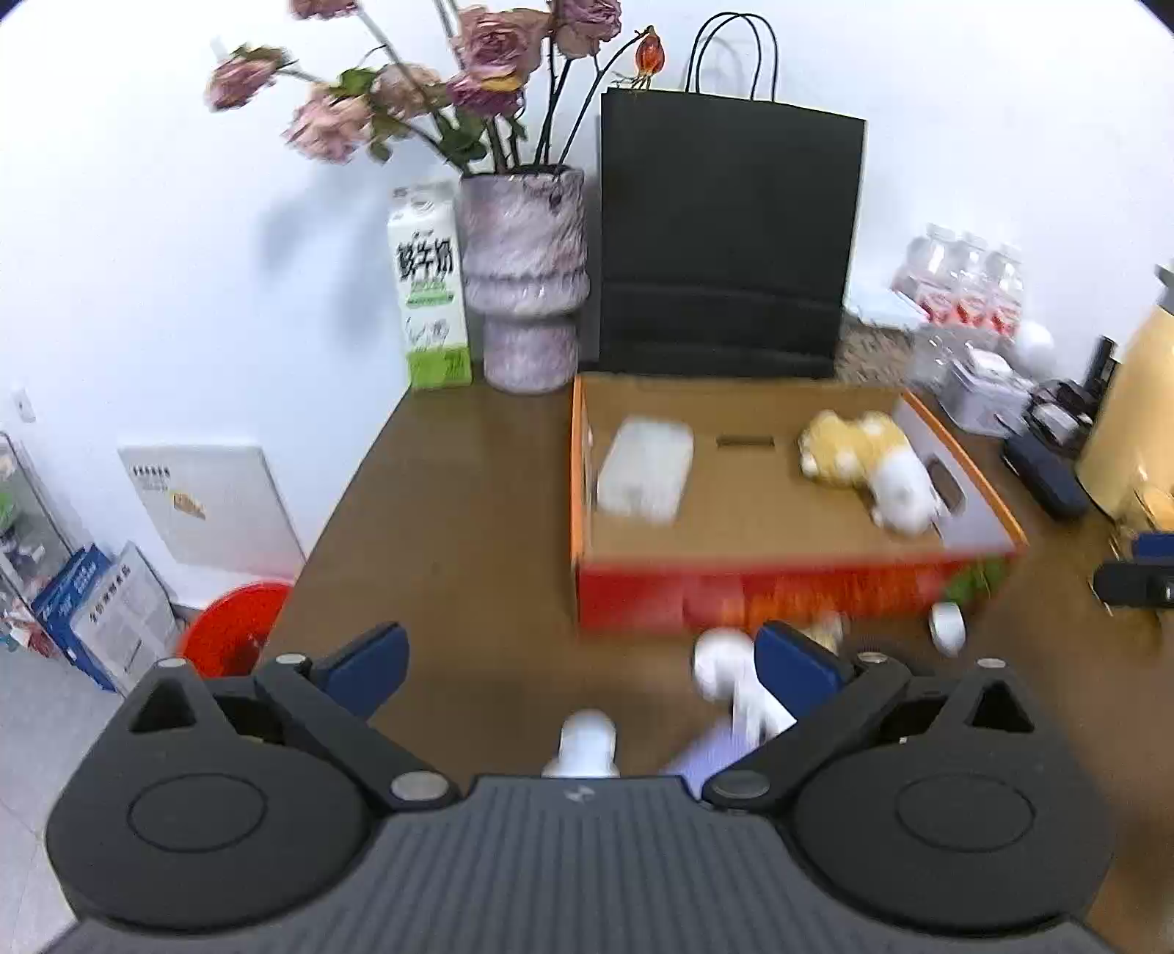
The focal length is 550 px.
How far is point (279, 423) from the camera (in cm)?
78.5
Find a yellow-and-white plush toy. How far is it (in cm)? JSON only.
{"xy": [874, 463], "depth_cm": 42.5}
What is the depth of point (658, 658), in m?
0.331
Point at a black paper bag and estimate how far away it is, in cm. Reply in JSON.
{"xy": [727, 243], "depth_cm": 48.1}
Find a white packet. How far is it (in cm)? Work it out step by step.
Position in the image: (646, 470)
Endpoints: (603, 460), (687, 477)
Apparent span = √((687 - 603)² + (477 - 460)²) = 86 px
Physical span ≈ 6.9 cm
Depth = focal length · physical span / apparent span = 550 · 6.9 / 86 = 44.1 cm
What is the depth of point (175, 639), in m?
1.131
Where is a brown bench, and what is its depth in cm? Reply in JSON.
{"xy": [456, 514], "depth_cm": 44.3}
